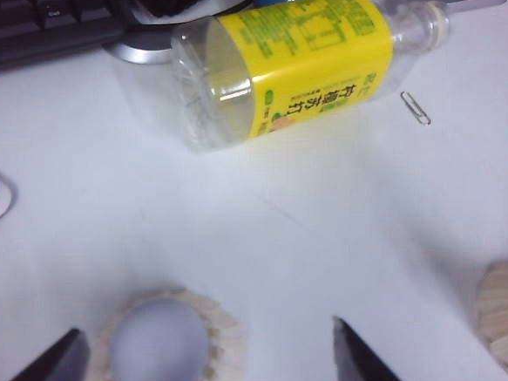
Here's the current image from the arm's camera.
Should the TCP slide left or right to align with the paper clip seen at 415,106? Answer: Right.
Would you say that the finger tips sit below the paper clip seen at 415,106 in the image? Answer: Yes.
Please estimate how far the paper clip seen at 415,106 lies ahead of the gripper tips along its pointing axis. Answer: Approx. 188 mm.
